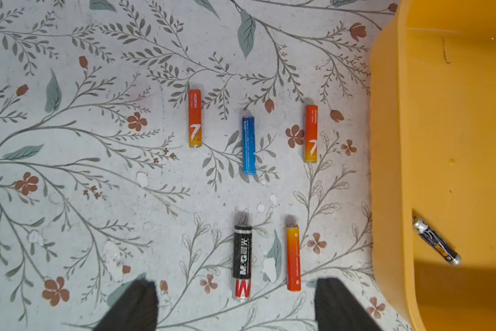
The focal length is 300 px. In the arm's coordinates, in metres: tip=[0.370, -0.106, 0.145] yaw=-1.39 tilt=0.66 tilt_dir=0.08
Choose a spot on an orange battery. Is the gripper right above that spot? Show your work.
Orange battery: pixel (293, 257)
Where the gripper would land: (232, 231)
Offset right in the picture ≈ 0.044 m
Offset up in the picture ≈ -0.018 m
Picture right, in the arm's axes = (cos(yaw), sin(yaw)) = (cos(-1.39), sin(-1.39)) = (0.180, -0.984)
Picture up, in the arm's axes = (-sin(yaw), cos(yaw)) = (0.984, 0.180)
Move = offset right * picture right + offset up * picture up = 0.044 * (0.180, -0.984) + (-0.018) * (0.984, 0.180) = (-0.010, -0.047) m
New position = tip + move = (0.370, -0.106) + (-0.010, -0.047) = (0.360, -0.153) m
Length of the move = sqrt((-0.010)^2 + (-0.047)^2) = 0.048 m
Lined up (within 0.02 m)? 0.048 >= 0.02, so no
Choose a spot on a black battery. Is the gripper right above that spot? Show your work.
Black battery: pixel (242, 262)
Where the gripper would land: (232, 231)
Offset right in the picture ≈ 0.008 m
Offset up in the picture ≈ -0.020 m
Picture right, in the arm's axes = (cos(yaw), sin(yaw)) = (cos(-1.39), sin(-1.39)) = (0.180, -0.984)
Picture up, in the arm's axes = (-sin(yaw), cos(yaw)) = (0.984, 0.180)
Move = offset right * picture right + offset up * picture up = 0.008 * (0.180, -0.984) + (-0.020) * (0.984, 0.180) = (-0.018, -0.011) m
New position = tip + move = (0.370, -0.106) + (-0.018, -0.011) = (0.352, -0.117) m
Length of the move = sqrt((-0.018)^2 + (-0.011)^2) = 0.021 m
Lined up (within 0.02 m)? 0.021 >= 0.02, so no
